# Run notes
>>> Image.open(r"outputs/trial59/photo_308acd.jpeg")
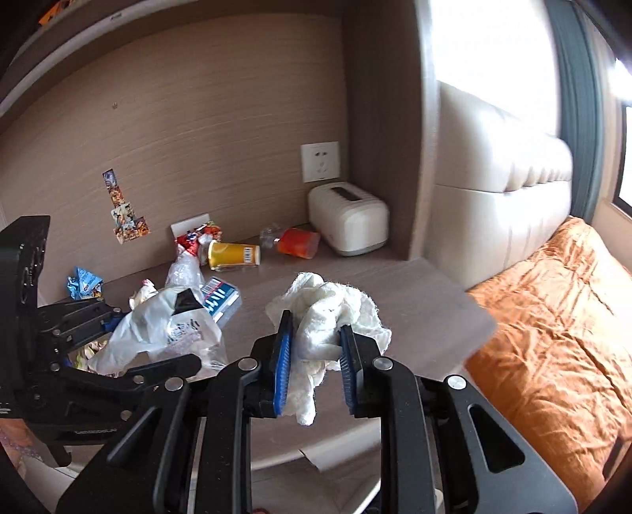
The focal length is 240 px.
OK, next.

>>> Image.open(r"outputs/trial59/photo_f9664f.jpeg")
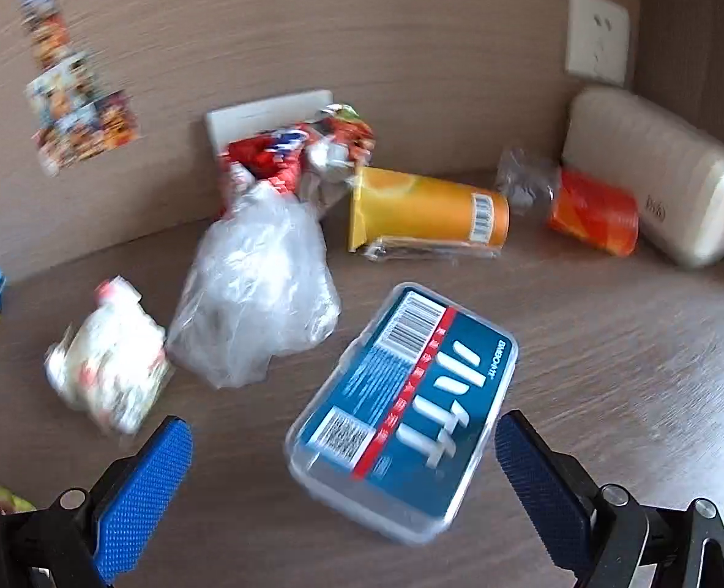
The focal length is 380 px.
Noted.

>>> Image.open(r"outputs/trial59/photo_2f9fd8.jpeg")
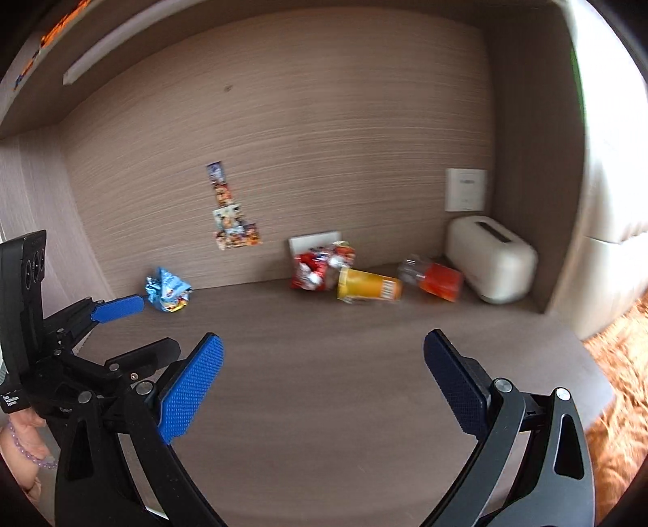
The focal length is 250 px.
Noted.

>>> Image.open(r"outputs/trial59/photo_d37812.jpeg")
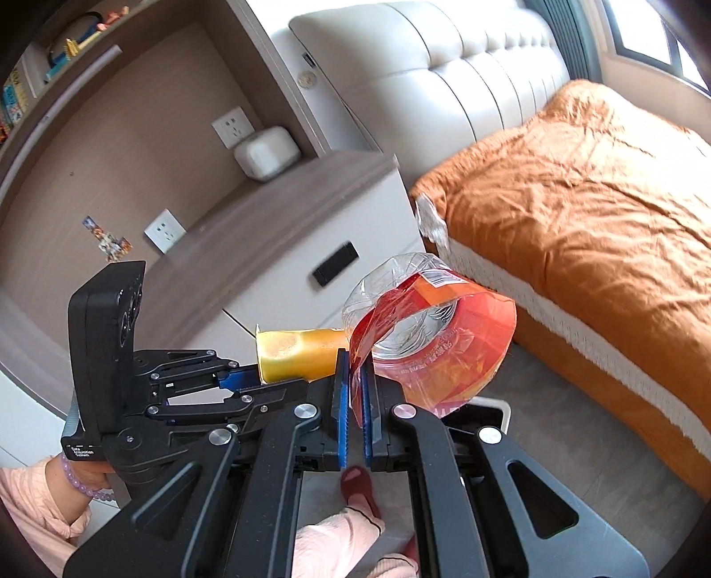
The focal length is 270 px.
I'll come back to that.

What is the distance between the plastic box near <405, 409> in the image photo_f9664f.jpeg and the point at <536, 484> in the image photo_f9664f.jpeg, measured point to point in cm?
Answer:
4.6 cm
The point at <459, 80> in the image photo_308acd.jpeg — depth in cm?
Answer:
45.6 cm
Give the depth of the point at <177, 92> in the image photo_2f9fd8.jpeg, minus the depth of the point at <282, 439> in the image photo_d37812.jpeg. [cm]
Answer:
22.0 cm
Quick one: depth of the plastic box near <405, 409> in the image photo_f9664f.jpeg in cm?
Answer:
11.0 cm
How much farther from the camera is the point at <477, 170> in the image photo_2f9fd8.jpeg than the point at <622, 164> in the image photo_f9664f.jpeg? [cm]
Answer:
14.8 cm
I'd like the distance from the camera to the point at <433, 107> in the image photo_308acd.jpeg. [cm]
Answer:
27.5 cm
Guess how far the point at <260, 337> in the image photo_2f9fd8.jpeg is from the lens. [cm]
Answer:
35.3 cm
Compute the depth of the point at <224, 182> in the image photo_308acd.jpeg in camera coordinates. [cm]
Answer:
44.3 cm
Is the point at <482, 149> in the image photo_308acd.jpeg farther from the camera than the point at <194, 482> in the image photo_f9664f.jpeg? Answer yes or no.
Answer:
Yes
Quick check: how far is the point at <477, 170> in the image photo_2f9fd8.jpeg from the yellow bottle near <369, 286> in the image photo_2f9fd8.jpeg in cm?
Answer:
31.0 cm
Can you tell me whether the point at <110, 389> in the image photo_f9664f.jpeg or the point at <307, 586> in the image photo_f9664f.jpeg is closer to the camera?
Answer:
The point at <307, 586> in the image photo_f9664f.jpeg
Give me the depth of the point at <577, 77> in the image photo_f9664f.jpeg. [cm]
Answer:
26.1 cm
